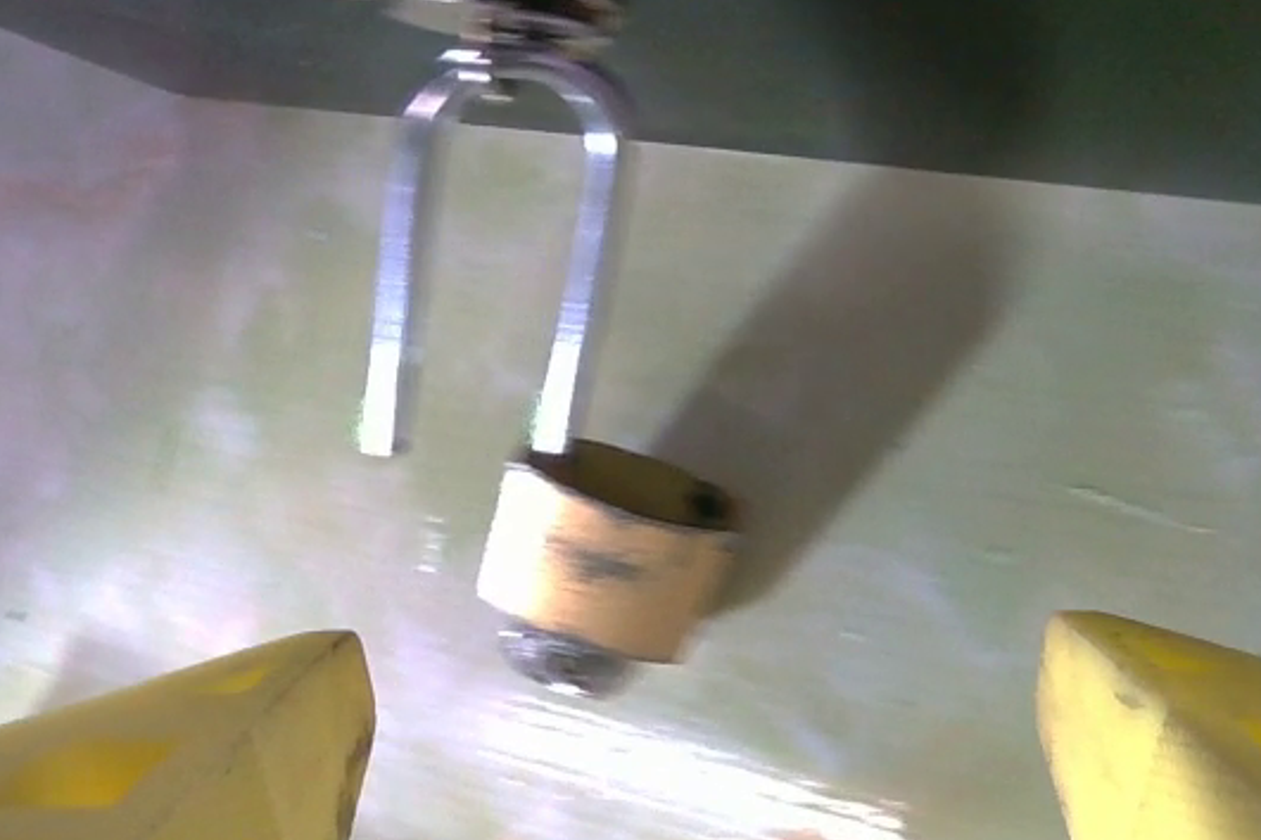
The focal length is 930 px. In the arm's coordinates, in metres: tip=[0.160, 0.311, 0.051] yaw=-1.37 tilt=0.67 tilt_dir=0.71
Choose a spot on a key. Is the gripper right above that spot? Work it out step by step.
Key: at (556, 658)
Going straight down, the gripper lands at: (806, 599)
Error right in the image ~ -0.038 m
Error up in the image ~ -0.010 m
Image right, in the arm's axes = (cos(yaw), sin(yaw)) = (cos(-1.37), sin(-1.37)) = (0.199, -0.980)
Image up, in the arm's axes = (-sin(yaw), cos(yaw)) = (0.980, 0.199)
Move = error right * image right + error up * image up = -0.038 * (0.199, -0.980) + (-0.010) * (0.980, 0.199) = (-0.017, 0.035) m
Target = tip + move = (0.160, 0.311) + (-0.017, 0.035) = (0.143, 0.346) m
Distance to move = sqrt((-0.017)**2 + 0.035**2) = 0.039 m
Lined up (within 0.02 m)? 0.039 >= 0.02, so no
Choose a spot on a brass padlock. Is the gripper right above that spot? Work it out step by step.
Brass padlock: at (611, 556)
Going straight down, the gripper lands at: (806, 599)
Error right in the image ~ -0.020 m
Error up in the image ~ 0.008 m
Image right, in the arm's axes = (cos(yaw), sin(yaw)) = (cos(-1.37), sin(-1.37)) = (0.199, -0.980)
Image up, in the arm's axes = (-sin(yaw), cos(yaw)) = (0.980, 0.199)
Move = error right * image right + error up * image up = -0.020 * (0.199, -0.980) + 0.008 * (0.980, 0.199) = (0.004, 0.021) m
Target = tip + move = (0.160, 0.311) + (0.004, 0.021) = (0.164, 0.332) m
Distance to move = sqrt(0.004**2 + 0.021**2) = 0.021 m
Lined up (within 0.02 m)? 0.021 >= 0.02, so no
